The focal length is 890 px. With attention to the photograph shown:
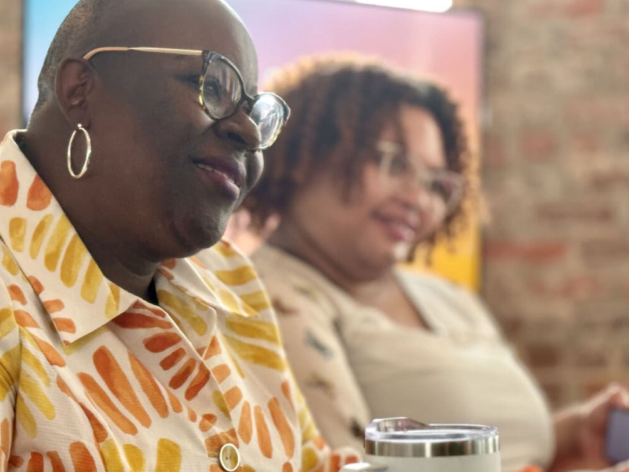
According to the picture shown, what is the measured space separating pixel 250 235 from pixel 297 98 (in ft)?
1.10

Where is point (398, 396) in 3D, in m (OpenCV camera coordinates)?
(0.16, 0.31, 1.70)

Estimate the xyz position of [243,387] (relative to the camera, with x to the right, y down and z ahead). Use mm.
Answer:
(-71, 151, 881)

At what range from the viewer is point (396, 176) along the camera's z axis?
201 centimetres

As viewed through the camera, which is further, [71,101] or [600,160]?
[600,160]

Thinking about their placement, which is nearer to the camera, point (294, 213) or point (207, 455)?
point (207, 455)

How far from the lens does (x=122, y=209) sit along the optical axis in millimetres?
779

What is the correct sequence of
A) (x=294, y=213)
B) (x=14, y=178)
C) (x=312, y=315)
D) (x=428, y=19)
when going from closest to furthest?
(x=14, y=178)
(x=312, y=315)
(x=294, y=213)
(x=428, y=19)

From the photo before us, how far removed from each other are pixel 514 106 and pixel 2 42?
1481mm

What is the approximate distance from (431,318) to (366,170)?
1.18ft

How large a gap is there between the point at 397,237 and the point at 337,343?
0.42m

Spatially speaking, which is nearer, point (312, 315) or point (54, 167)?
point (54, 167)

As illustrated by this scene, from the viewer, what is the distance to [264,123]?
2.78 ft

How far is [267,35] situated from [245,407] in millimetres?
1507

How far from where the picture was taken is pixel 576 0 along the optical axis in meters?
2.69

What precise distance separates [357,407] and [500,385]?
41 cm

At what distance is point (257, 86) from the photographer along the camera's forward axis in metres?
0.84

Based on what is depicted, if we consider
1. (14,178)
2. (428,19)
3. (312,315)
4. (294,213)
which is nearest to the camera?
(14,178)

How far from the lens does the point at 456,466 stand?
0.68 metres

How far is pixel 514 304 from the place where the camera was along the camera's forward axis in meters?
2.67

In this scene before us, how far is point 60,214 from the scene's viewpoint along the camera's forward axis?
76cm

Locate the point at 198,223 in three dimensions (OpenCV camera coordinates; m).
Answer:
(-0.10, -0.01, 0.79)

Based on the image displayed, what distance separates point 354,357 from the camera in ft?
5.58
